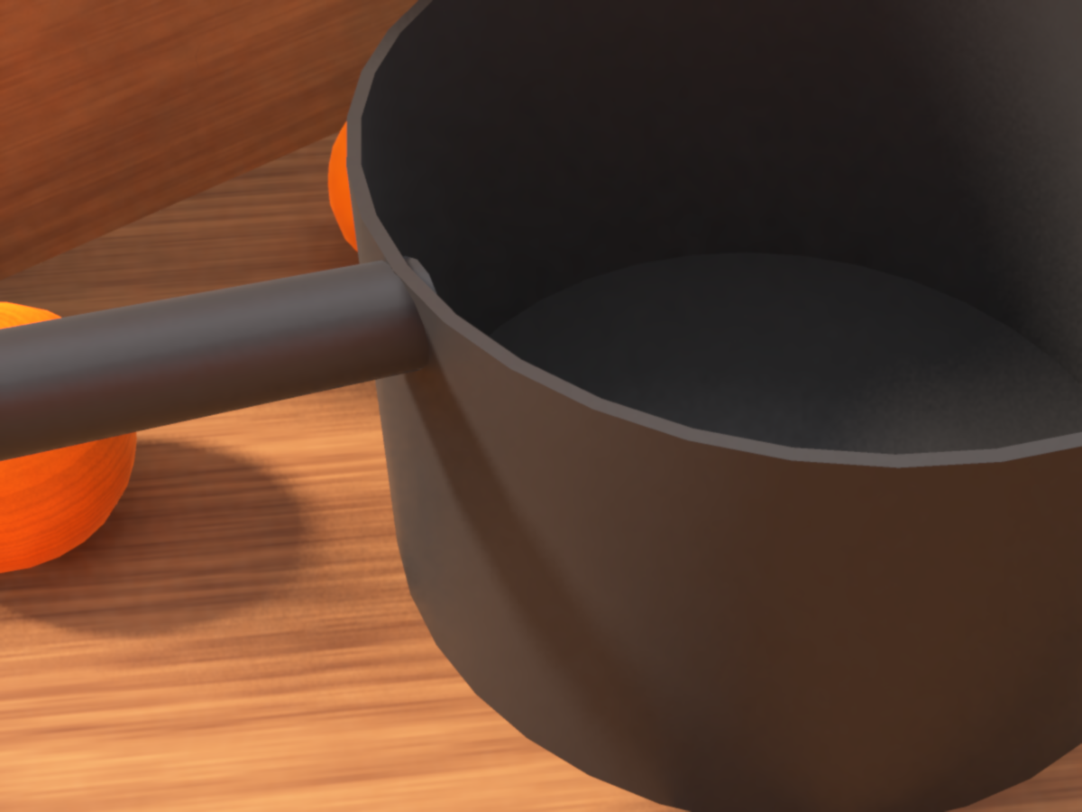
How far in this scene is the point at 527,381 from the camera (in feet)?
0.940

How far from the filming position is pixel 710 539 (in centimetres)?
29.1

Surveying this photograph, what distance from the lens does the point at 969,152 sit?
0.441m

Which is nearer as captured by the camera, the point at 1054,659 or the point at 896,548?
the point at 896,548

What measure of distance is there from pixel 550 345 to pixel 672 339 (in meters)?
0.034

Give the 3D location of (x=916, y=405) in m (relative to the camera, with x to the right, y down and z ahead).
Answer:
(0.100, 0.000, 0.440)

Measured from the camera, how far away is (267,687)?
37.9cm

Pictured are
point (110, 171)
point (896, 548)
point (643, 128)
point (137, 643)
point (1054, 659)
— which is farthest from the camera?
point (110, 171)

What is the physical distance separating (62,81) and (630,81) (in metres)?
0.159

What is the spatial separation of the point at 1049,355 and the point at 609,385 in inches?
4.80

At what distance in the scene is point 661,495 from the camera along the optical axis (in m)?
0.287

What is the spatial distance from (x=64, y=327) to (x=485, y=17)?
15.8 centimetres

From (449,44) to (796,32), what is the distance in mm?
102

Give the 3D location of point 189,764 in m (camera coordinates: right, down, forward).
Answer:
(-0.078, 0.079, 0.364)

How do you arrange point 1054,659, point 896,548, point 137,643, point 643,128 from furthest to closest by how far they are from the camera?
point 643,128 → point 137,643 → point 1054,659 → point 896,548

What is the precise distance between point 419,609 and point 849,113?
180 millimetres

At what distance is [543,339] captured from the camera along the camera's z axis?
0.459 m

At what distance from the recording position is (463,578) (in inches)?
13.76

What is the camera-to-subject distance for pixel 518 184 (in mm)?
438

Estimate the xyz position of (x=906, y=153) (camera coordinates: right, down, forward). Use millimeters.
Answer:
(100, -69, 452)

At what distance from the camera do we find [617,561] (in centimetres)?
30.6

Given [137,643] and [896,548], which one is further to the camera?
[137,643]
